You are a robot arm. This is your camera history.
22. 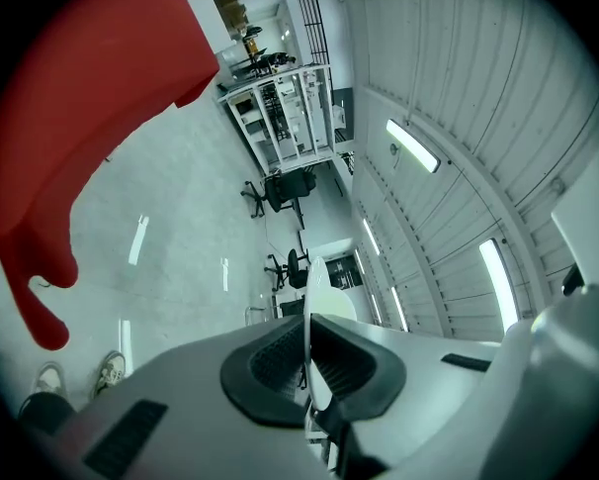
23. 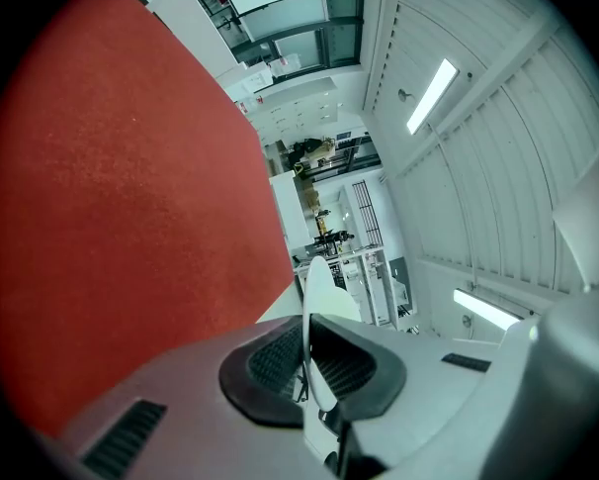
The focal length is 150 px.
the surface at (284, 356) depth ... 0.08 metres
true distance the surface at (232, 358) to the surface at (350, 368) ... 0.06 metres
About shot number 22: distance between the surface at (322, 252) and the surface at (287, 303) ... 3.30 metres
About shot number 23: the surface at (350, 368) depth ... 0.06 metres
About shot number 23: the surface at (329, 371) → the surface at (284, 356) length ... 0.03 metres
